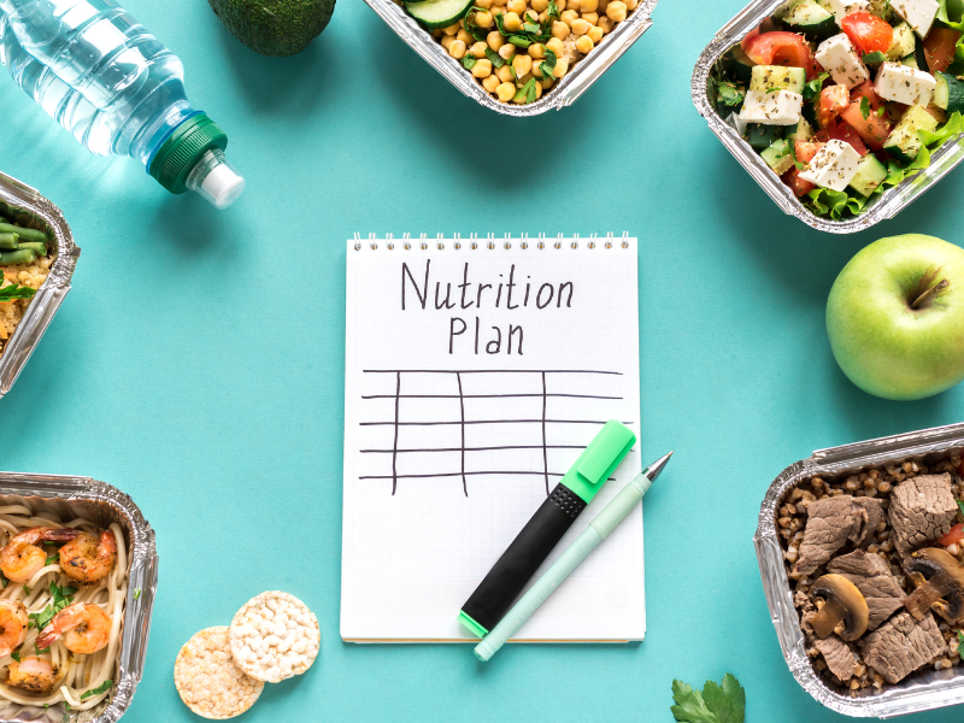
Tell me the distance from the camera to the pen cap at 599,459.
515 mm.

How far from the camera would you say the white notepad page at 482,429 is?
528 mm.

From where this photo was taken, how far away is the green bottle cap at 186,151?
509 mm.

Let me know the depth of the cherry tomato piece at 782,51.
506 mm.

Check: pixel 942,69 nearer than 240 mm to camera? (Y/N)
N.

